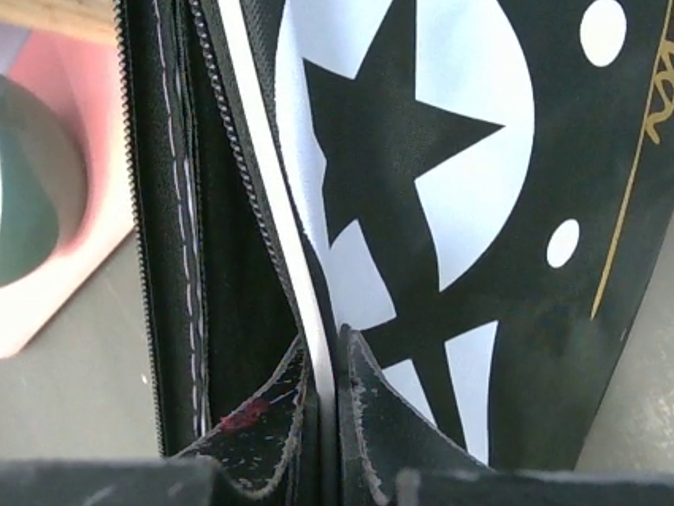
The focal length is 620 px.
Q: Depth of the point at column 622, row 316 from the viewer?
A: 25.4 cm.
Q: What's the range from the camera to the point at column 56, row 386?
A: 53.6 cm.
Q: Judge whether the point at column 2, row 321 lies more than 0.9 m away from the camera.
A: No.
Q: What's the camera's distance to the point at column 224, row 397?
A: 15.4 cm.
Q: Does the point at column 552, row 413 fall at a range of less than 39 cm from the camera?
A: Yes.
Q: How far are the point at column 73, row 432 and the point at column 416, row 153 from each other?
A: 46.8 cm.
